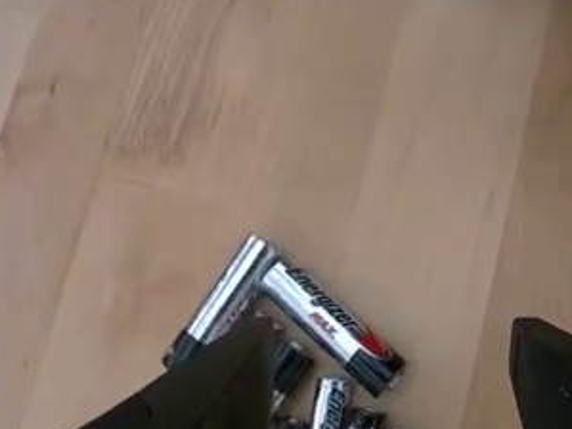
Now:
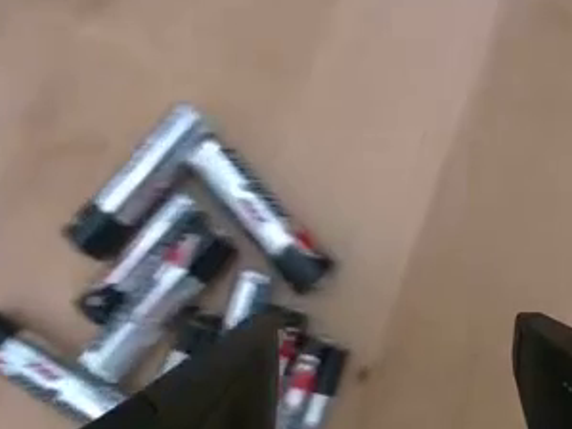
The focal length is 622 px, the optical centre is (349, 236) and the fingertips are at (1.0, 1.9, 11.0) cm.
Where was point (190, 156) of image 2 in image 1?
[264, 280]
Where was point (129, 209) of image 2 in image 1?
[216, 335]
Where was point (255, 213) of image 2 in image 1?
[326, 325]
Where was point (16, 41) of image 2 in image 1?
[109, 202]
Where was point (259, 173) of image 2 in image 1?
[326, 288]
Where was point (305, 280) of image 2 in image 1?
[379, 381]
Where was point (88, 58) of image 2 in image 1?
[170, 207]
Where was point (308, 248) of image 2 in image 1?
[378, 351]
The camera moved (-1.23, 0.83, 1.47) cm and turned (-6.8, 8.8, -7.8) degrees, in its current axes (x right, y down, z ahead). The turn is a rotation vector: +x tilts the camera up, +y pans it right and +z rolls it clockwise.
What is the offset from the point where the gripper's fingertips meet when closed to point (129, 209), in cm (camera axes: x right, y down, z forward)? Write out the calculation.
In image 1: (216, 335)
Lens distortion: small
Without the rotation = (216, 335) rotated by (6.8, -8.8, 7.8) degrees = (106, 237)
Shift in y = 237 - 209 = 28 px
Pixels from centre = 237 - 236 = 1 px
Depth = (focal length * move down - pixels from centre * move ahead) / shift = (622 * 0.83 - 1 * 1.47) / 28 = (516.26 - 1.47) / 28 = 514.79 / 28 = 18.4 cm
Right of the camera = (x - centre x) * depth / focal length = (129 - 349) * 18.4 / 622 = -6.5 cm
Down from the camera = (y - centre y) * depth / focal length = (209 - 236) * 18.4 / 622 = -0.8 cm
From the fingertips = (right, down, depth) - fingertips = (-6.5, -0.8, 18.4) - (1.0, 1.9, 11.0) = (-7.5, -2.7, 7.4) cm
Between the fingers? no
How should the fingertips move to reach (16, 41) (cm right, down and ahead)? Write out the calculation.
In image 1: (109, 202)
Lens distortion: small
Without the rotation = (109, 202) rotated by (6.8, -8.8, 7.8) degrees = (-1, 79)
Shift in y = 79 - 41 = 38 px
Pixels from centre = 79 - 236 = -157 px
Depth = (focal length * move down - pixels from centre * move ahead) / shift = (622 * 0.83 - (-157) * 1.47) / 38 = (516.26 - (-230.79)) / 38 = 747.05 / 38 = 19.7 cm
Right of the camera: about -10.7 cm
Down from the camera: about -6.3 cm
From the fingertips = (right, down, depth) - fingertips = (-10.7, -6.3, 19.7) - (1.0, 1.9, 11.0) = (-11.7, -8.2, 8.7) cm
Between the fingers? no
